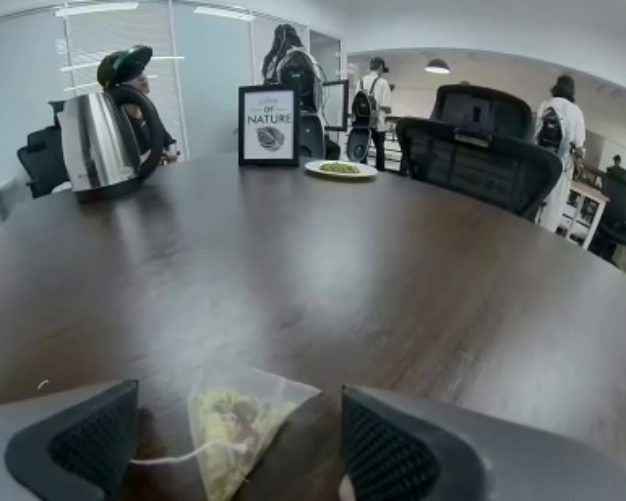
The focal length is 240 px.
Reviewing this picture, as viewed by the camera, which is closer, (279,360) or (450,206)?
(279,360)

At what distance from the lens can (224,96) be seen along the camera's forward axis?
2.665 m

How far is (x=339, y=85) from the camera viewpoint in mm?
2038

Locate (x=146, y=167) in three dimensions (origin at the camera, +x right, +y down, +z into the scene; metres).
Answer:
(-0.328, -0.179, 0.413)

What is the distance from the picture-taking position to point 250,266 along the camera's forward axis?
0.201 m

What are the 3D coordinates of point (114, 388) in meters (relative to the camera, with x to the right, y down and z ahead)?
(-0.063, 0.046, 0.056)

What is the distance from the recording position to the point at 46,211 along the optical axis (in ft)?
1.001

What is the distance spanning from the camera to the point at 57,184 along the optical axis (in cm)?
143.3

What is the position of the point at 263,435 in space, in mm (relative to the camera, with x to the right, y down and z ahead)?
(-17, 77, 85)

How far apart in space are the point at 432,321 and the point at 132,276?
0.235 meters

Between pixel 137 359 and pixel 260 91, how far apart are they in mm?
649

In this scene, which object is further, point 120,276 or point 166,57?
point 166,57

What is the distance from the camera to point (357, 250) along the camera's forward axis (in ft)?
0.795

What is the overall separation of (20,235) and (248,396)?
0.452m

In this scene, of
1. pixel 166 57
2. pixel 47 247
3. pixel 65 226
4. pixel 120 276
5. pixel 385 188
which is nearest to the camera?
pixel 120 276

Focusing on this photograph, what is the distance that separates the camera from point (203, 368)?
10.9 centimetres

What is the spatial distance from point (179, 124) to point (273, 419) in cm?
311.2

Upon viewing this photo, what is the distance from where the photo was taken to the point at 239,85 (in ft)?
9.035

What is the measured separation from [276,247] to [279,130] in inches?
17.98

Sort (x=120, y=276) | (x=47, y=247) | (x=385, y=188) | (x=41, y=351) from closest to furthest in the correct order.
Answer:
(x=41, y=351) → (x=120, y=276) → (x=47, y=247) → (x=385, y=188)

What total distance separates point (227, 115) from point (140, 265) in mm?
3253

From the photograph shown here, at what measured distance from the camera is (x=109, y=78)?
30.3 cm
